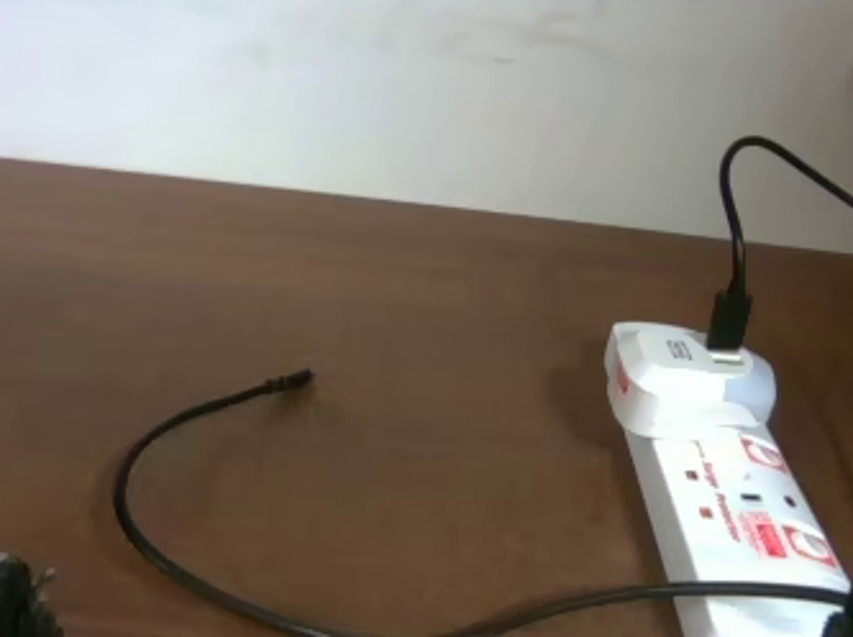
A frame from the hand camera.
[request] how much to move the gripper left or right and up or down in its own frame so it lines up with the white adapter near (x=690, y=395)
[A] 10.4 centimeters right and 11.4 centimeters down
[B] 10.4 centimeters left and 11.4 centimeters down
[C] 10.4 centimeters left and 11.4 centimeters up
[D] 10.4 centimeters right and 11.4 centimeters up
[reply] A
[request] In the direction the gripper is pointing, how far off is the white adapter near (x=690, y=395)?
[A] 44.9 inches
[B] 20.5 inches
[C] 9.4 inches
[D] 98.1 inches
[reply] C
